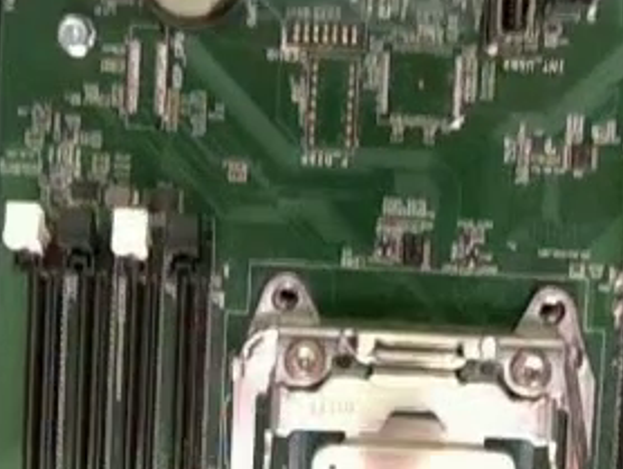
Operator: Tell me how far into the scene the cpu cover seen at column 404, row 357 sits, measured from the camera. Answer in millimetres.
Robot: 180
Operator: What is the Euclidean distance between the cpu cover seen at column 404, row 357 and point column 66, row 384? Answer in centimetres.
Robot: 7.1
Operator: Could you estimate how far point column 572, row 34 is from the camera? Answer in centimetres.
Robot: 18.4
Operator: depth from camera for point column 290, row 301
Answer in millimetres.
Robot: 188
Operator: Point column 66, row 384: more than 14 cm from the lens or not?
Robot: Yes
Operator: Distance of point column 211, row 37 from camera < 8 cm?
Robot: No
